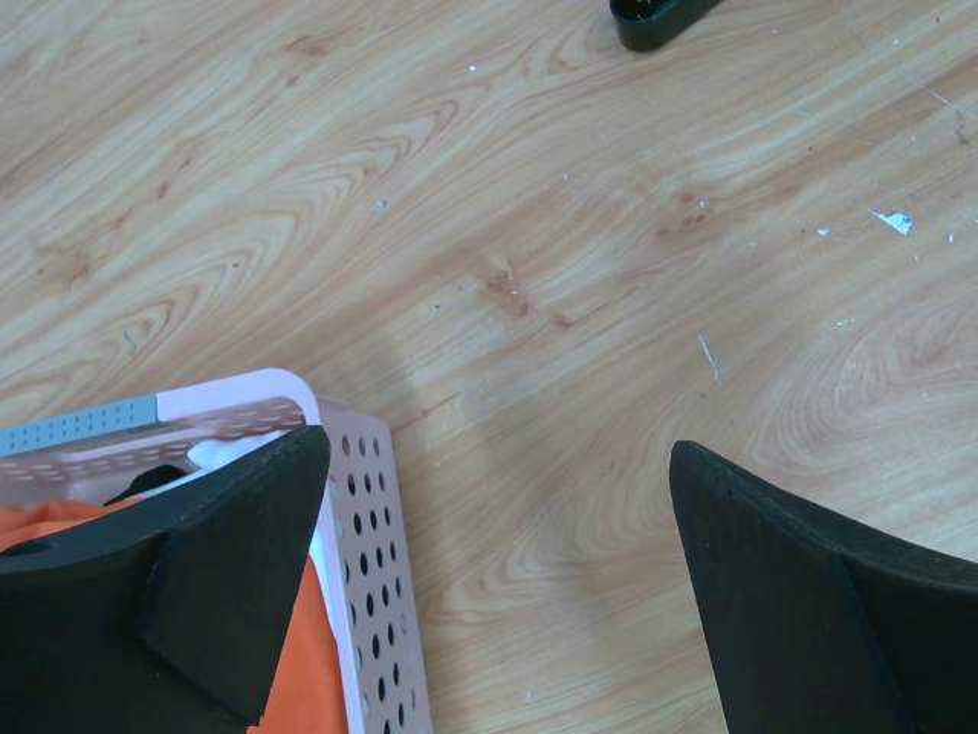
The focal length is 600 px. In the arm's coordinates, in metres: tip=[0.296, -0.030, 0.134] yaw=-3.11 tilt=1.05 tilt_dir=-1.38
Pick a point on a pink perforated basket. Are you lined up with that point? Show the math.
Pink perforated basket: pixel (83, 454)
Where the gripper would land if lowered straight down: (568, 458)
Offset right in the image ~ -0.196 m
Offset up in the image ~ -0.004 m
Image right, in the arm's axes = (cos(yaw), sin(yaw)) = (cos(-3.11), sin(-3.11)) = (-1.000, -0.032)
Image up, in the arm's axes = (-sin(yaw), cos(yaw)) = (0.032, -1.000)
Move = offset right * image right + offset up * image up = -0.196 * (-1.000, -0.032) + (-0.004) * (0.032, -1.000) = (0.196, 0.010) m
New position = tip + move = (0.296, -0.030) + (0.196, 0.010) = (0.492, -0.020) m
Distance to move = sqrt(0.196**2 + 0.010**2) = 0.196 m
Lined up (within 0.02 m)? 0.196 >= 0.02, so no
